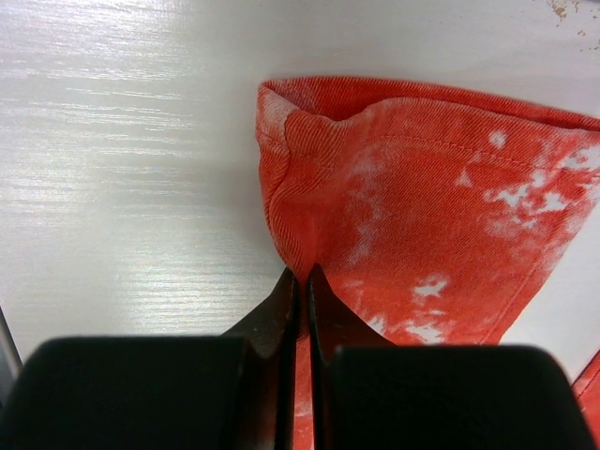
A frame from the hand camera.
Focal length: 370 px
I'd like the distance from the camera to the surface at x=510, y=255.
Close to 16.7 cm.

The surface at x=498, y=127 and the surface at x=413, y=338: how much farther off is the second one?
Estimated 5.1 cm.

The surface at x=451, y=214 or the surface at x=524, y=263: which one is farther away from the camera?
The surface at x=524, y=263 is deeper.

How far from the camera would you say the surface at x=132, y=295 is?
Roughly 14.3 cm from the viewpoint.

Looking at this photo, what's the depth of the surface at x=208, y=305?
15.2 cm or so.

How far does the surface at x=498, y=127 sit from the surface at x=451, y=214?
About 3.6 cm.

